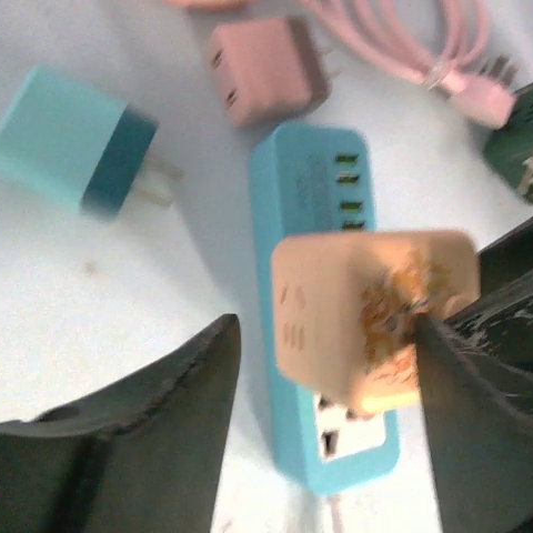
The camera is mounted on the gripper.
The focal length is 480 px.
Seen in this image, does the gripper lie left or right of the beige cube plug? left
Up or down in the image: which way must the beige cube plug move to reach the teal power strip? up
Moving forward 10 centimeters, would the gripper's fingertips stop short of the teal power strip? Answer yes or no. No
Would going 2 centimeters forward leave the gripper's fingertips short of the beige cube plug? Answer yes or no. No
